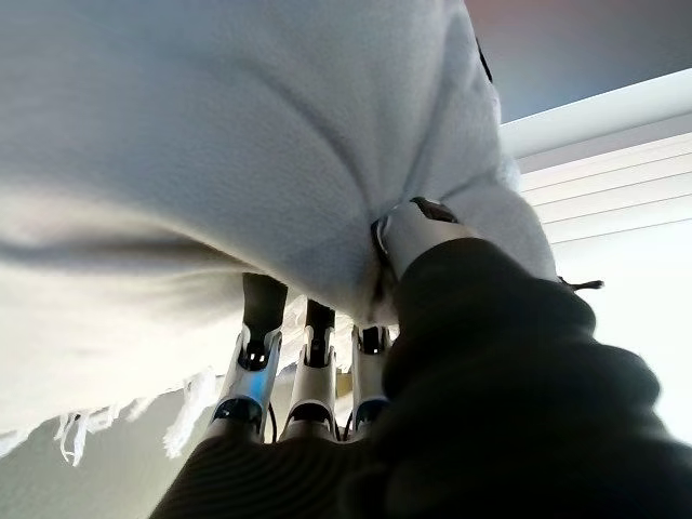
Prompt: What depth does the camera see pixel (297, 190) at?
Response: 7.9 centimeters

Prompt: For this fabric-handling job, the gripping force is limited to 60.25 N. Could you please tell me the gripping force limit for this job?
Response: 60.25 N

Prompt: Please determine how far apart the spot @ (216, 141) and pixel (271, 258) are.
Response: 2.8 centimeters

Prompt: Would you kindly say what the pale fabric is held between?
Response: The robot hand's fingers

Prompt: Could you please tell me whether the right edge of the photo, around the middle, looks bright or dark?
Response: Very bright

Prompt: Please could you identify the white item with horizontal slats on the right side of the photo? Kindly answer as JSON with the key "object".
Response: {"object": "window blind"}

